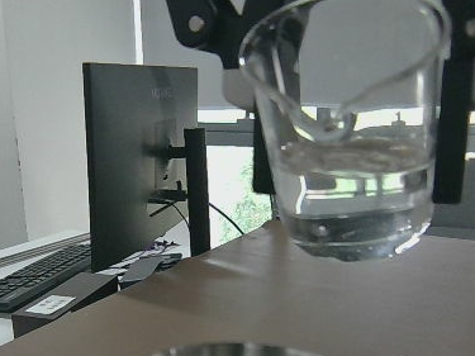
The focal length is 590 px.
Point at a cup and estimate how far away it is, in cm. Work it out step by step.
Location: (340, 65)
Opposite edges: (258, 113), (433, 130)
Apparent size = sqrt((433 - 258)^2 + (130 - 113)^2) = 176 px
True size: about 4.9 cm
Depth = focal length * true size / apparent size = 590 * 4.9 / 176 = 16.4 cm
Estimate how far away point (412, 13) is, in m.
0.147
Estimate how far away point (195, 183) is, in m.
1.116
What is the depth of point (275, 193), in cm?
19.1
